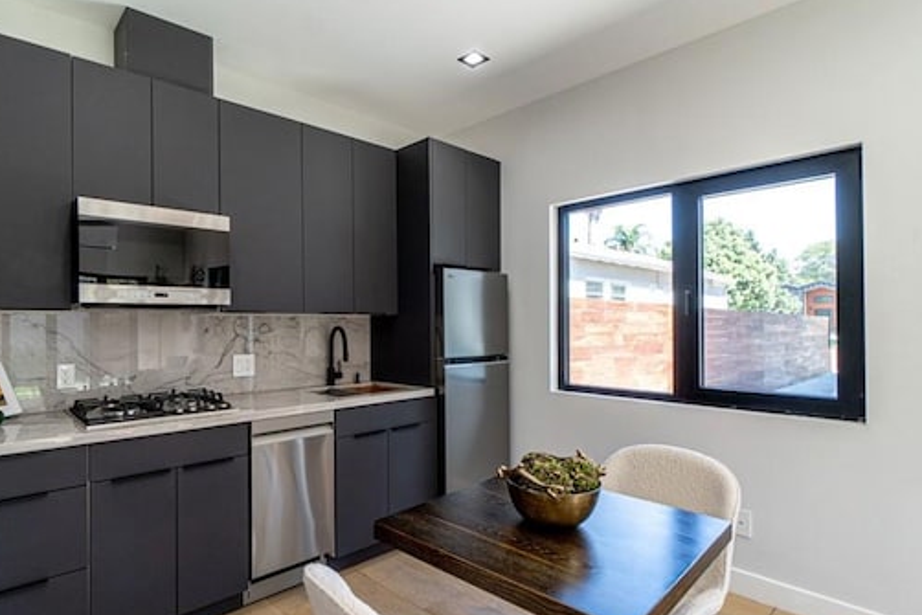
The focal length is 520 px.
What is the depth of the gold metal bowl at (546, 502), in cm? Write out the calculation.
Opposite edges: (504, 484), (600, 493)
Actual span: about 24.9 cm
Span in the image = sqrt((600 - 504)^2 + (493 - 484)^2) = 96 px
Distance from the camera = focal length * actual span / span in the image = 520 * 24.9 / 96 = 134.9 cm
